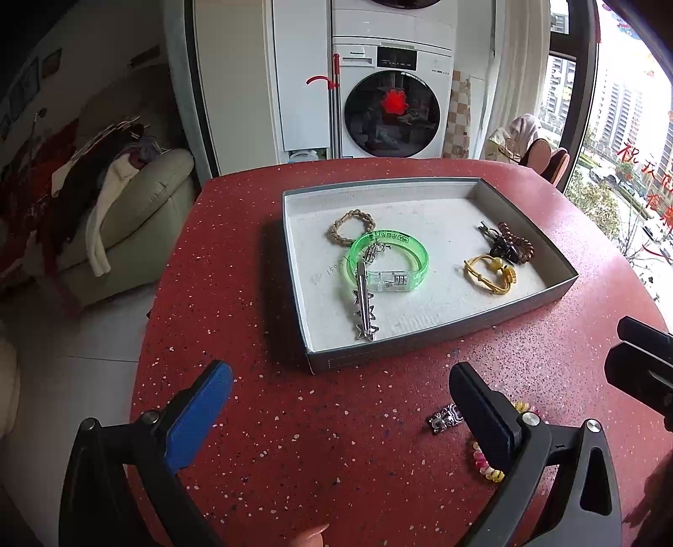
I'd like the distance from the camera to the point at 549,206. 0.36 metres
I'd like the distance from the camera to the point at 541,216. 0.33 metres
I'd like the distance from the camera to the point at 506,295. 0.22 metres
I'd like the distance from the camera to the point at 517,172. 0.45 metres
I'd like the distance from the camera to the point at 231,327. 0.21 metres
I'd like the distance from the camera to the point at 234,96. 0.70 metres
